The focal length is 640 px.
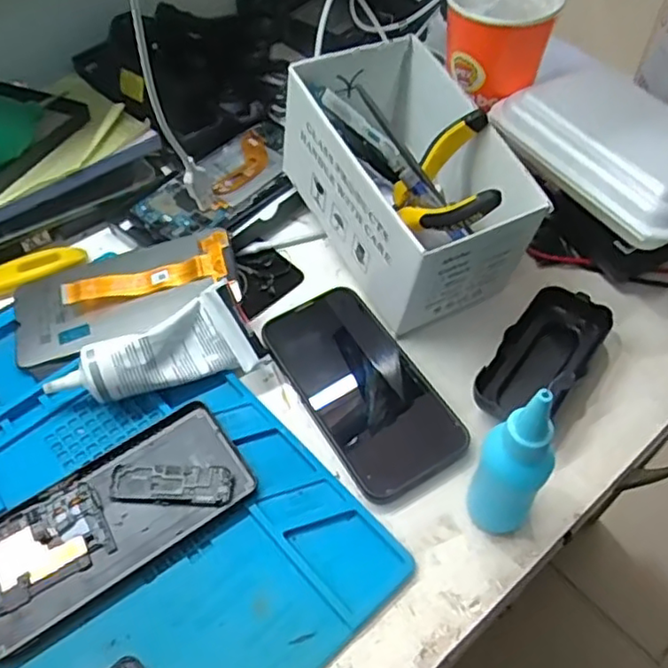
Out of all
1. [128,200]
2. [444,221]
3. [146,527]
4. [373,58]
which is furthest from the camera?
[128,200]

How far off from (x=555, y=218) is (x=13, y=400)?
1.340 feet

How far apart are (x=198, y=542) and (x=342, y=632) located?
9.4cm

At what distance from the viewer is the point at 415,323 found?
0.432m

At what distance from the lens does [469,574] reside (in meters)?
0.348

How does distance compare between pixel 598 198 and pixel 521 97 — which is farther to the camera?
pixel 521 97

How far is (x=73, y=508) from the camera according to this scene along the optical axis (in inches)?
14.48

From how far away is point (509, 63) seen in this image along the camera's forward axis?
1.615ft

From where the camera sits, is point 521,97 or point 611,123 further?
point 611,123

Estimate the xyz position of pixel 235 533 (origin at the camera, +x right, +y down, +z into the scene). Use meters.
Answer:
(-0.056, 0.114, 0.362)

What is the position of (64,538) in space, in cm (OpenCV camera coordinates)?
(-15.2, 11.5, 35.9)

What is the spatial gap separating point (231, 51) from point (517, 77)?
0.789 ft

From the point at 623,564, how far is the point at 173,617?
2.959 feet

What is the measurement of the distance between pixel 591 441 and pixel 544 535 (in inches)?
2.72

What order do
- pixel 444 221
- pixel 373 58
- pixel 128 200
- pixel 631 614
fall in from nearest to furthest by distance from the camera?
pixel 444 221
pixel 373 58
pixel 128 200
pixel 631 614

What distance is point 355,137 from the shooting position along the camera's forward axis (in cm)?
45.4

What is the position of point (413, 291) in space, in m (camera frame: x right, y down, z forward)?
(0.049, -0.027, 0.395)

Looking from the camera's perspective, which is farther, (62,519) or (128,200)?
(128,200)

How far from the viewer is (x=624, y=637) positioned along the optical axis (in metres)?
0.985

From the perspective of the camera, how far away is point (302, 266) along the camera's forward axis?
0.488 meters

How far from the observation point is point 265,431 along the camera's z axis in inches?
15.54

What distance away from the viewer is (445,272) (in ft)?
1.269

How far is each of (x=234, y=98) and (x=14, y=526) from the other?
38.8cm
